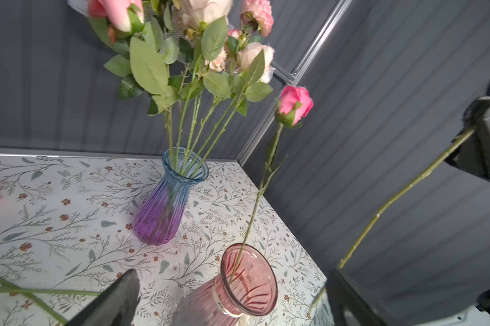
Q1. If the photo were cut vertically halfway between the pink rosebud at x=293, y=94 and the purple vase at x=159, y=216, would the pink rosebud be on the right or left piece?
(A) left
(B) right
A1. B

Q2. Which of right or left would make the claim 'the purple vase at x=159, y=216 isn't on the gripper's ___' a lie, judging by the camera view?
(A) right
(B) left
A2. B

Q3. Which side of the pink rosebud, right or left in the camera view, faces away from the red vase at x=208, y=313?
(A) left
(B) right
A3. B

